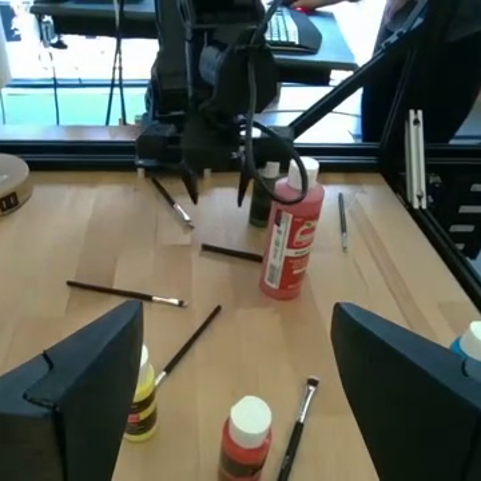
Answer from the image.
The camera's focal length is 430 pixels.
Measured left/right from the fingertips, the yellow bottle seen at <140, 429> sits 0.056 metres to the left.
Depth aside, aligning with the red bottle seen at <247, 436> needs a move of 0.022 metres to the right and 0.152 metres down.
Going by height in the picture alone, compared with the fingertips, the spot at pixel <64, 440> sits lower.
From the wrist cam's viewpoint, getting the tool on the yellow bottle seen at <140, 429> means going down.
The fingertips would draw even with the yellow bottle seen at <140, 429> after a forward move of 0.182 metres.
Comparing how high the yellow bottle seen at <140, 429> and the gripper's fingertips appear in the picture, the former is lower.
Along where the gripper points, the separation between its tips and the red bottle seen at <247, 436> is 0.119 metres.
